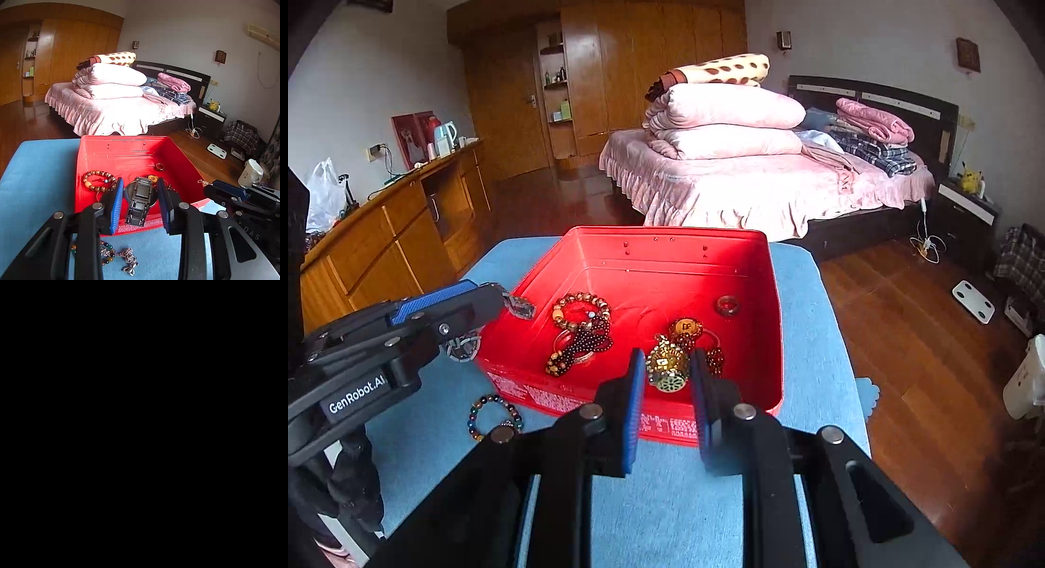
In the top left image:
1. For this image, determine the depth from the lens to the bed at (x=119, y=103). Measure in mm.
1077
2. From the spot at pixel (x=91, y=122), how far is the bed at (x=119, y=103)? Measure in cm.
29.4
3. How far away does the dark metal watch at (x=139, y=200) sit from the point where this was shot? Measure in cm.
9.7
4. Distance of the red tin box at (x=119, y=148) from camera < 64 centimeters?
yes
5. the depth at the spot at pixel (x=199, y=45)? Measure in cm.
192.4
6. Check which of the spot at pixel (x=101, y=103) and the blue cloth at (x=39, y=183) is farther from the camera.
spot at pixel (x=101, y=103)
